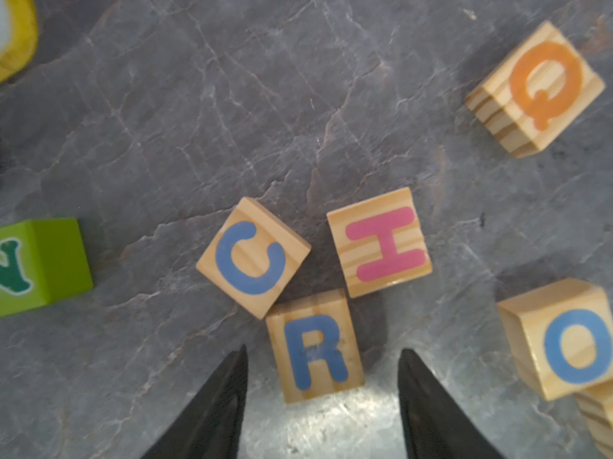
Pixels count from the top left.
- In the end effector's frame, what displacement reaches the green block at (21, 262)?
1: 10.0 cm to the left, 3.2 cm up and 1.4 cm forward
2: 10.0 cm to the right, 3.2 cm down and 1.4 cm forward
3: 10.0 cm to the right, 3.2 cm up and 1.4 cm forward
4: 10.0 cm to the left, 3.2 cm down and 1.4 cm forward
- 1: 10.0 cm to the left, 3.2 cm up and 1.4 cm forward
